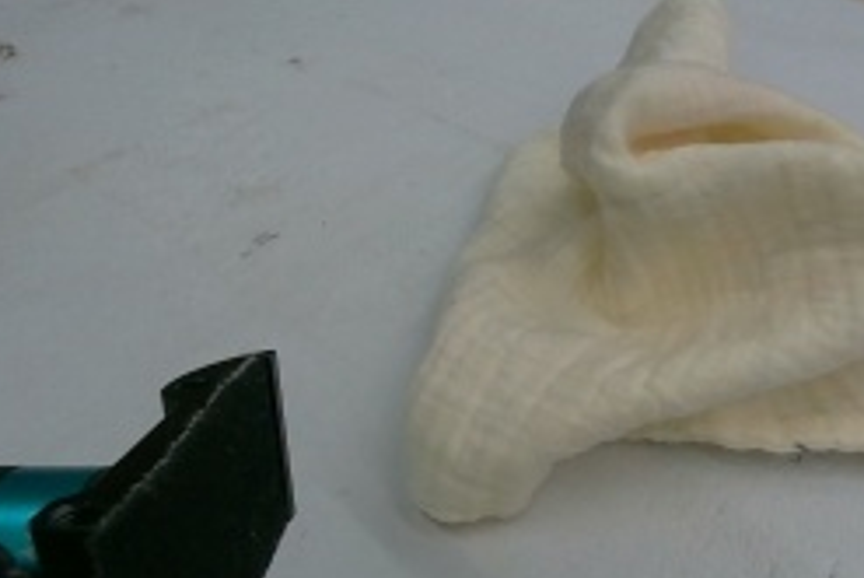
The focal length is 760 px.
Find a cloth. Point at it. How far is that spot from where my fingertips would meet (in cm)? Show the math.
Where the fingertips would meet: pixel (576, 404), depth ≈ 11.2 cm
Cloth: pixel (704, 274), depth ≈ 19.2 cm
Ahead = object depth - fingertip depth = 19.2 - 11.2 = 8.0 cm
Right of the fingertips ≈ 3.9 cm
Down from the fingertips ≈ -2.8 cm
Straight-line distance = sqrt(ahead^2 + right^2 + down^2) = sqrt(8.0^2 + 3.9^2 + (-2.8)^2) = 9.3 cm
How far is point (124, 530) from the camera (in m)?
0.064
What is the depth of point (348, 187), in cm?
28.7
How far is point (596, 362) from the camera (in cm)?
17.5
